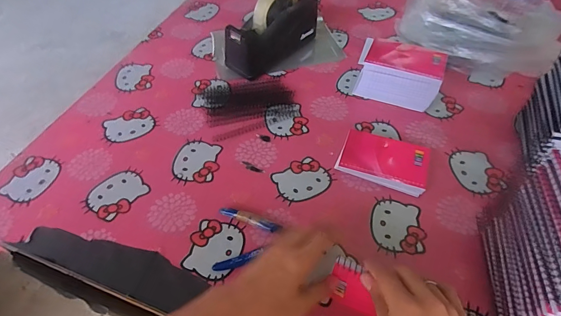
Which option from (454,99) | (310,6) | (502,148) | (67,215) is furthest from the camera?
(310,6)

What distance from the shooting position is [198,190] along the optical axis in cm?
53.9

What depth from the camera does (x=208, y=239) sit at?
488 millimetres

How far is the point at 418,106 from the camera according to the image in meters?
0.63

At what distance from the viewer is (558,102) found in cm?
48.0

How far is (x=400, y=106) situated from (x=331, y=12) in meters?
0.34

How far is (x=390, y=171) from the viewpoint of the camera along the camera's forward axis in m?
0.53

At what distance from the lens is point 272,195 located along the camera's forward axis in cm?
52.8

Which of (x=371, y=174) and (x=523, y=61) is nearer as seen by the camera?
(x=371, y=174)

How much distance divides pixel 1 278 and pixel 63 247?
1.18m

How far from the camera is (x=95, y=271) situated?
47.3 centimetres

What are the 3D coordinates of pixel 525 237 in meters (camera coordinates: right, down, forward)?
(0.264, 0.086, 0.374)

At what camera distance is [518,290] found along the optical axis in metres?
0.38

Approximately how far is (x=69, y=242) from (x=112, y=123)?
0.734 feet

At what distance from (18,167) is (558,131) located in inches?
31.39

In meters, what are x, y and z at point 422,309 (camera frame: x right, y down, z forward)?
(0.122, 0.130, 0.301)

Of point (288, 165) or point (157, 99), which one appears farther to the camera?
point (157, 99)

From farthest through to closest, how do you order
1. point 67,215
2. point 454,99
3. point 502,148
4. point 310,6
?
point 310,6 > point 454,99 > point 502,148 > point 67,215

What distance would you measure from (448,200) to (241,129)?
34.9cm

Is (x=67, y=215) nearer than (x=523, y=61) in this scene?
Yes

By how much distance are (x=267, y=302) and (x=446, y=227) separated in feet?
0.93

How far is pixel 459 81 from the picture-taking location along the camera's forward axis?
0.69m

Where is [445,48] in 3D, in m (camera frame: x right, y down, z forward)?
(0.317, -0.210, 0.667)
